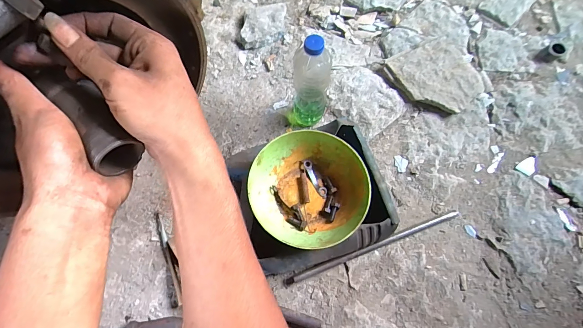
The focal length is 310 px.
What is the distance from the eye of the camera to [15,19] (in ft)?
0.63

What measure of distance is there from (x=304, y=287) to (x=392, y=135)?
1.175 ft

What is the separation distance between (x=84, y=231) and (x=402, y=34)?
742 millimetres

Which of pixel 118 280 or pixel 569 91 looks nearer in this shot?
pixel 118 280

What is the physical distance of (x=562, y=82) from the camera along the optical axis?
2.235ft

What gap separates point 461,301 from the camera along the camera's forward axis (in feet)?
1.83

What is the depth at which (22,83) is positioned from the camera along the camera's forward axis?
228mm

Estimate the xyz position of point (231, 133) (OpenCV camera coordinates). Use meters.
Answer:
(-0.130, -0.065, 0.673)

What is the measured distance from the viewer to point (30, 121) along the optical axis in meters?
0.22

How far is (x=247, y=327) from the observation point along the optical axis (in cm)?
23.9

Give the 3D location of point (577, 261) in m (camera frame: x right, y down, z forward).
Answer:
(0.527, 0.179, 0.575)

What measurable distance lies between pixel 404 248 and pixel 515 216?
0.720 feet

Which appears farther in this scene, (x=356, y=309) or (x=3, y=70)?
(x=356, y=309)

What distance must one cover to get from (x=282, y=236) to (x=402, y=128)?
1.161 ft

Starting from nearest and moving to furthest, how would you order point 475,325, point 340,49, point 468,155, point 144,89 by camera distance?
point 144,89 < point 475,325 < point 468,155 < point 340,49

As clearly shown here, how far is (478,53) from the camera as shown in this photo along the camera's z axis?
710 millimetres

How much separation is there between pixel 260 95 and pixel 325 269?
39.3 cm

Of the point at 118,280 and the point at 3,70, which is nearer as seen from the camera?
the point at 3,70

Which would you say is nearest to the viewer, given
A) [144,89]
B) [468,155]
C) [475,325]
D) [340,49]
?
[144,89]

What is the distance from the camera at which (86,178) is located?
23.0cm

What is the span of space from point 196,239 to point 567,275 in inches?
26.32

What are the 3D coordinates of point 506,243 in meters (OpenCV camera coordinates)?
(0.396, 0.146, 0.573)

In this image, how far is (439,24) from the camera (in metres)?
0.74
